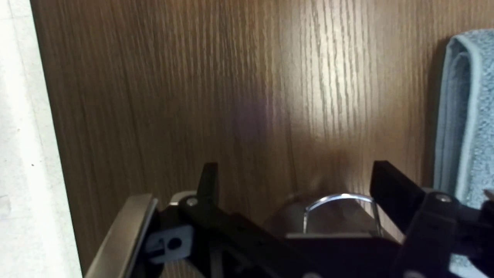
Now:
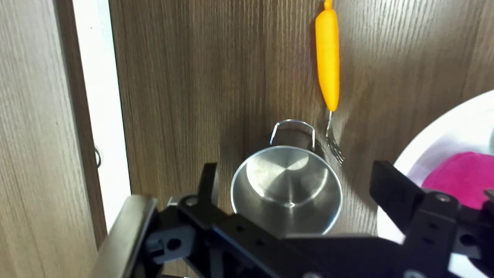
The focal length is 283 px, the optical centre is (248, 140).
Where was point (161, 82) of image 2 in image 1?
out of view
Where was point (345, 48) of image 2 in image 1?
out of view
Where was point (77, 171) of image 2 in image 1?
out of view
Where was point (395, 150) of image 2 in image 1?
out of view
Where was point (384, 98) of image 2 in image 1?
out of view
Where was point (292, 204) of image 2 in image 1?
out of view
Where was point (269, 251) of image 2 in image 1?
on the gripper
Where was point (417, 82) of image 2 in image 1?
out of view
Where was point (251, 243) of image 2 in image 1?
on the gripper
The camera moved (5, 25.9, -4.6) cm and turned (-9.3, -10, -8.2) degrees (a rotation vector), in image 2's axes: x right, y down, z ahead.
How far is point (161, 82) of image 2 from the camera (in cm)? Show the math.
In image 1: out of view, so can't triangulate
Depth by eye ≈ 30.5 cm
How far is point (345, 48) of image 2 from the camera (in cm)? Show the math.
In image 1: out of view, so can't triangulate
Depth by eye ≈ 26.0 cm
